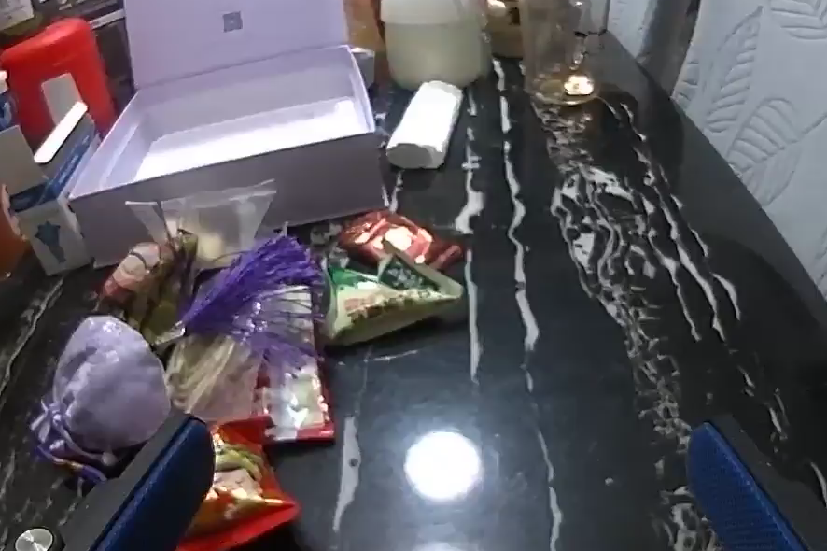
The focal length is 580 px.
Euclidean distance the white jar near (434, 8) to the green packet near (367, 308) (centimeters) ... 32.5
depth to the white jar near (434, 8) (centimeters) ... 49.4
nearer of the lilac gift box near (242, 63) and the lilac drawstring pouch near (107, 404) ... lilac drawstring pouch
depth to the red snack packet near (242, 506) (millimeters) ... 184
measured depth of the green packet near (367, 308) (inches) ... 11.3
